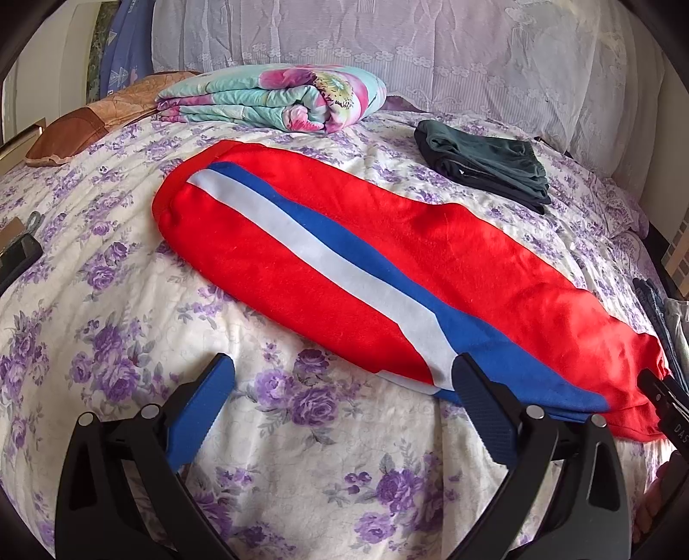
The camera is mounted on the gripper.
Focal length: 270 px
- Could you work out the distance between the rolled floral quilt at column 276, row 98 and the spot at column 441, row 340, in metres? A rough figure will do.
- approx. 0.43 m
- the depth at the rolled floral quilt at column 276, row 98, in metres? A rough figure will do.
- approx. 0.35 m
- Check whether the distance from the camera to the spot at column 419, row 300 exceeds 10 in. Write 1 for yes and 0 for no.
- 0
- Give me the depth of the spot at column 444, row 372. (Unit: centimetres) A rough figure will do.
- approx. 12 cm
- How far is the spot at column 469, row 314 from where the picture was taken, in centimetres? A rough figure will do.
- approx. 16 cm
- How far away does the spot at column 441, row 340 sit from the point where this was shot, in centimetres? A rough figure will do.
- approx. 14 cm
